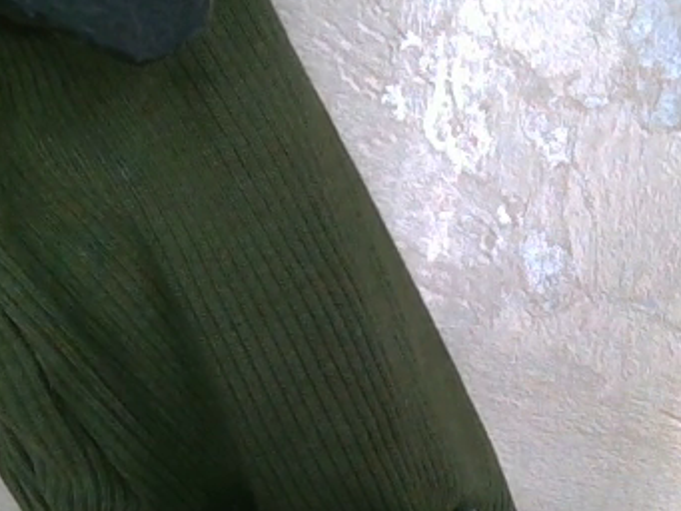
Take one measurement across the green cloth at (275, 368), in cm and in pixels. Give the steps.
Physical span ≈ 7.2 cm
Endpoints: (18, 501), (418, 296)
Apparent span = √((418 − 18)² + (501 − 296)²) = 449 px
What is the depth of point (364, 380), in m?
0.129
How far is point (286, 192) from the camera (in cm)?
12.4
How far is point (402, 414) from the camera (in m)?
0.132
